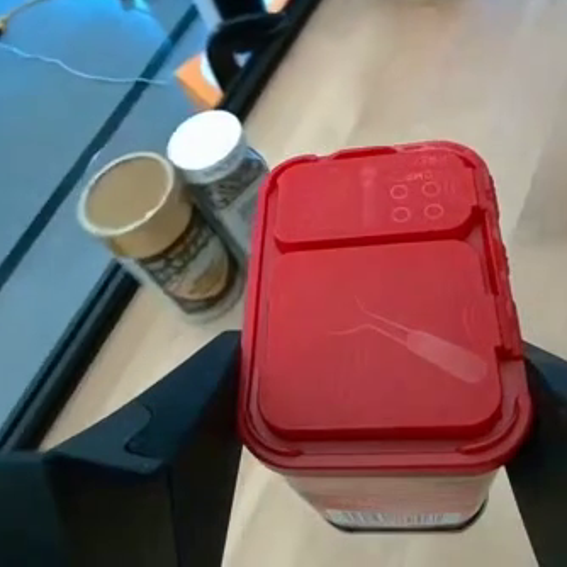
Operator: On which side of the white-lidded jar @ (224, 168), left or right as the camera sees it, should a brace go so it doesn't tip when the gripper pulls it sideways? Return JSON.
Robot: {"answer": "right"}
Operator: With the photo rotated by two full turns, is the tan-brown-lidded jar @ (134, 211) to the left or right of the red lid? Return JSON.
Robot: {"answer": "left"}
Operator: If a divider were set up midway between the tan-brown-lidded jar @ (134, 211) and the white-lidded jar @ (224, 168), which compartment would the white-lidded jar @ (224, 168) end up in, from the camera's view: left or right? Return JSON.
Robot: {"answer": "right"}
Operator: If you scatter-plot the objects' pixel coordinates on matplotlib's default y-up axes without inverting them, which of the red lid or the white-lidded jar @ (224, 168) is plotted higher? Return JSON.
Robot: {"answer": "the red lid"}
